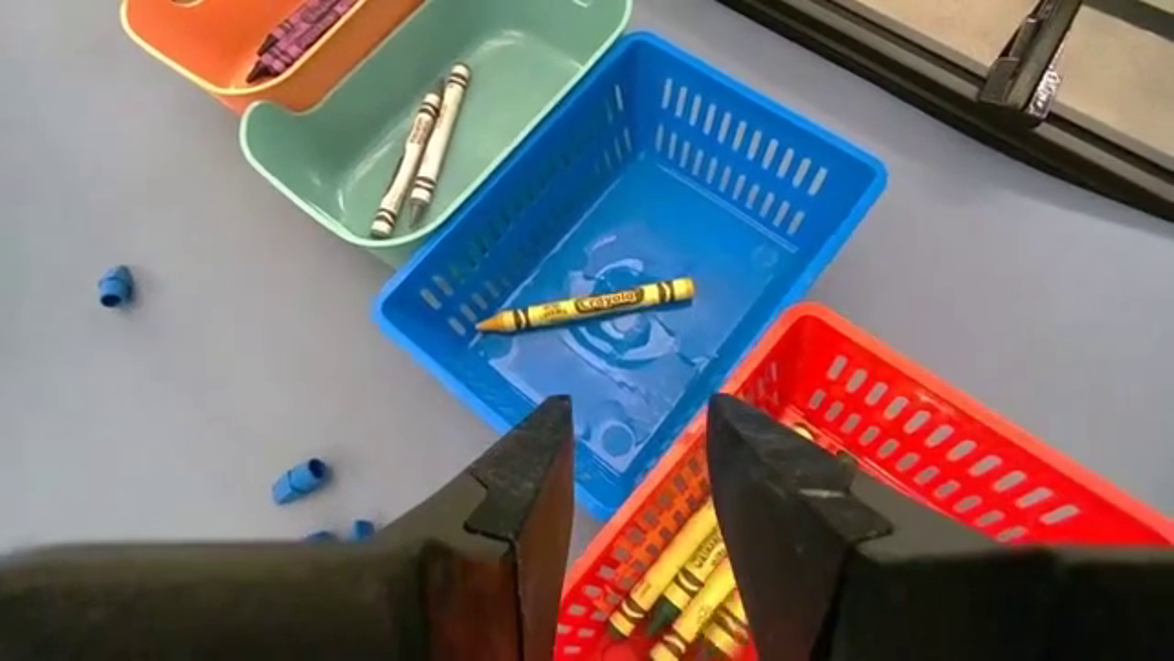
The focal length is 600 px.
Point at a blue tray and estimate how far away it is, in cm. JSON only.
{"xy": [674, 180], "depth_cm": 27.2}
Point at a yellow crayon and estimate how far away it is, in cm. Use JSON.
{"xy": [553, 313], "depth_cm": 24.9}
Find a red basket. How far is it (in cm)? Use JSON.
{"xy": [820, 375], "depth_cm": 20.3}
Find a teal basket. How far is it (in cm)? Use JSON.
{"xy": [323, 153], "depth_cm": 27.3}
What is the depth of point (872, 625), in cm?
5.5
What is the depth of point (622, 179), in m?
0.28
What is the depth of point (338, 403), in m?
0.26
